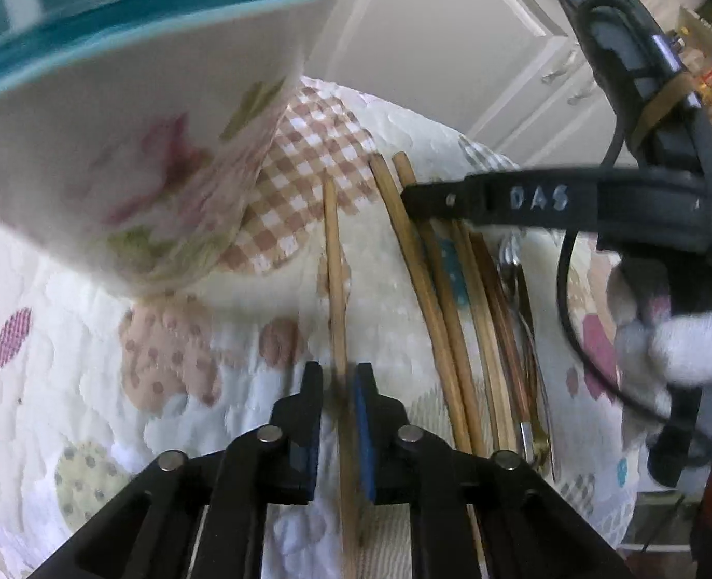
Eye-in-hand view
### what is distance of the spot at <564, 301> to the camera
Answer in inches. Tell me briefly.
Roughly 8.1 inches.

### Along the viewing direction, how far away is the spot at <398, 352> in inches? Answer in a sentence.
I'd estimate 5.8 inches.

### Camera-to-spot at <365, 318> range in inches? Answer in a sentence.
I'd say 5.7 inches.

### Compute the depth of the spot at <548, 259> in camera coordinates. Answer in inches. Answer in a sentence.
The spot at <548, 259> sits about 8.6 inches away.

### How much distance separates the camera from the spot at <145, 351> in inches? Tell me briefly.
4.2 inches from the camera.

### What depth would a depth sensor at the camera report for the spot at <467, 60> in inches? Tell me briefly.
Around 15.2 inches.

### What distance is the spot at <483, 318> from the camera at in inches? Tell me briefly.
6.5 inches from the camera.

